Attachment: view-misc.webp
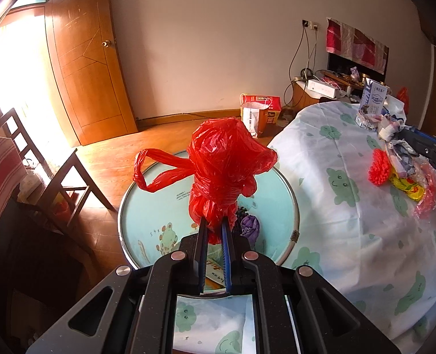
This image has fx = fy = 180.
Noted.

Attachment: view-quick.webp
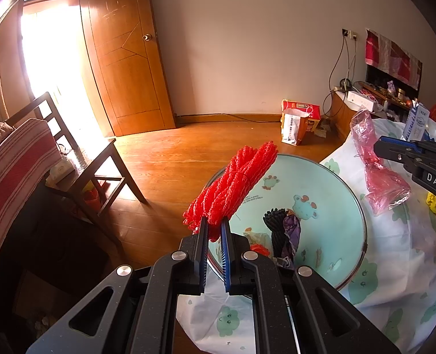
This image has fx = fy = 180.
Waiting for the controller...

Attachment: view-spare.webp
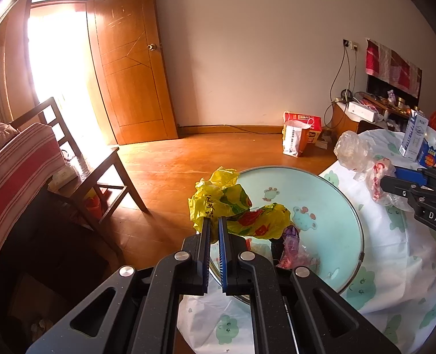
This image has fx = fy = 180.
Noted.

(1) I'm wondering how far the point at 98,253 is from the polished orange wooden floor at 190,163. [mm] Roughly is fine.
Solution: 963 mm
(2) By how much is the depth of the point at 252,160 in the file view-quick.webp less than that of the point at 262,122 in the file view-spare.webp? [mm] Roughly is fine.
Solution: 1504 mm
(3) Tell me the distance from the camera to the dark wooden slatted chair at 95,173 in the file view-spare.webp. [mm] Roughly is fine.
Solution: 656 mm
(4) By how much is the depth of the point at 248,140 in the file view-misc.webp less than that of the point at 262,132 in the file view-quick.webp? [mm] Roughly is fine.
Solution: 1396 mm
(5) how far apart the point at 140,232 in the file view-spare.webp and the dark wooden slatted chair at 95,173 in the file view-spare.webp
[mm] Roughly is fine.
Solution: 446 mm
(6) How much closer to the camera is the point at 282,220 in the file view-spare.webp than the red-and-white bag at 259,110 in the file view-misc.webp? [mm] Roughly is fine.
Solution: 1088 mm
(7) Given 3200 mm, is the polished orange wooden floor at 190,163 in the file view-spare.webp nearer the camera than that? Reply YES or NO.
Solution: YES
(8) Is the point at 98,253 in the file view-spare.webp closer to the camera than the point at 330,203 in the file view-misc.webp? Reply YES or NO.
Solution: NO
